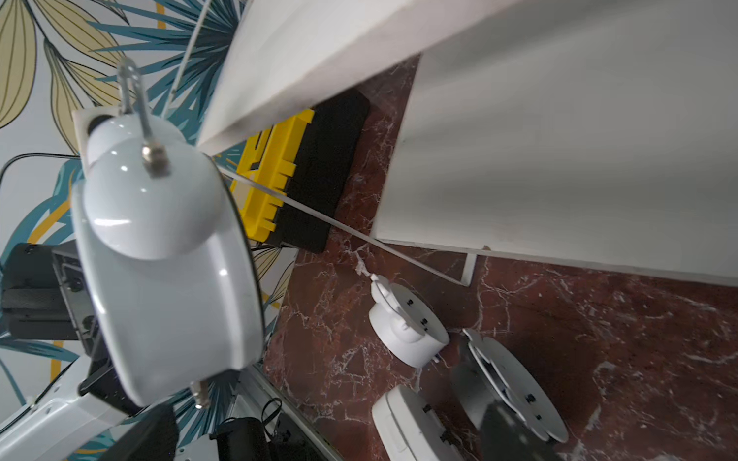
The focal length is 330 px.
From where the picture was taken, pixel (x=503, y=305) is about 388 millimeters away.
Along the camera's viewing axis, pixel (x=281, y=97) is 114 millimeters out.
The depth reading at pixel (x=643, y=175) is 189 millimeters.
